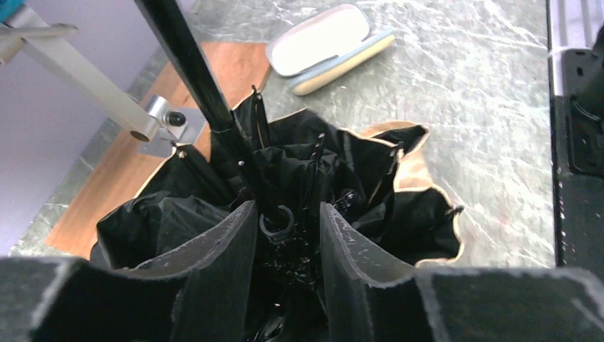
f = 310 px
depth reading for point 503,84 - 43.1 centimetres
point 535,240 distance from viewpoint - 32.6 centimetres
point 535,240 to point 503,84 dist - 22.7 centimetres
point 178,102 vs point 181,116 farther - point 178,102
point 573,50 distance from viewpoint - 42.4 centimetres
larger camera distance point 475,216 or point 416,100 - point 416,100
